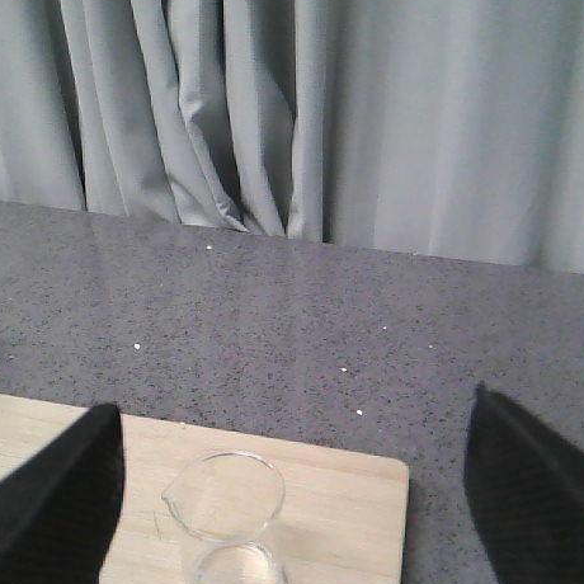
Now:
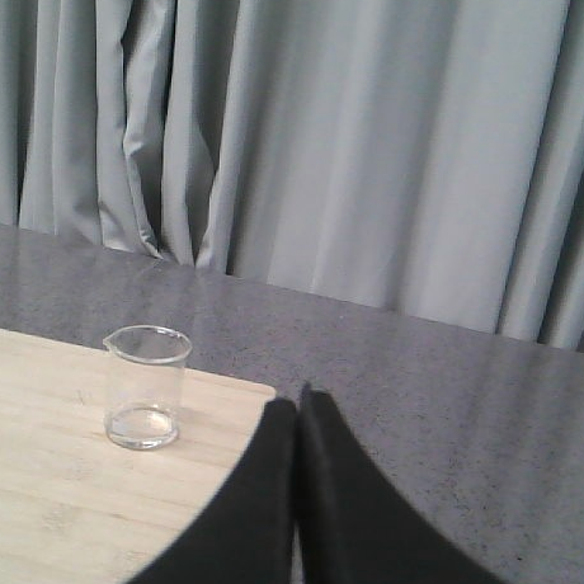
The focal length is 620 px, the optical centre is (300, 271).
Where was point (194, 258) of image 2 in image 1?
[284, 226]
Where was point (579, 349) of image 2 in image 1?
out of view
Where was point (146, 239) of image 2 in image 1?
[226, 212]
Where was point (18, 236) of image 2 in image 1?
[88, 223]
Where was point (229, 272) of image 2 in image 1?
[326, 239]
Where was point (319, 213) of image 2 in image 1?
[431, 157]
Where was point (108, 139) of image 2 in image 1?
[162, 101]
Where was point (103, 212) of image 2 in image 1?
[174, 184]
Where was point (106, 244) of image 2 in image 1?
[183, 220]
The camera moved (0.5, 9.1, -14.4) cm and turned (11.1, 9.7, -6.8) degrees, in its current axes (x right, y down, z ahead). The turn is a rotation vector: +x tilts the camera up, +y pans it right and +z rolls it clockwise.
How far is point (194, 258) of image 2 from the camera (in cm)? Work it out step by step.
Match in image 1: (284, 226)
Lens distortion: small
Without the rotation = (284, 226) rotated by (-11.1, -9.7, 6.8) degrees = (175, 339)
Disparity in y = 339 − 258 = 81 px
Pixels from centre = 339 − 271 = 68 px
Depth = (focal length × move down − pixels from centre × move ahead) ÷ disparity = (620 × 9.1 − 68 × (-14.4)) ÷ 81 = (5642 − (-979.2)) ÷ 81 = 6621.2 ÷ 81 = 81.7 cm
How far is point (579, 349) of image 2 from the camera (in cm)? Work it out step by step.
Match in image 1: out of view, so can't triangulate
Depth ≈ 77.9 cm
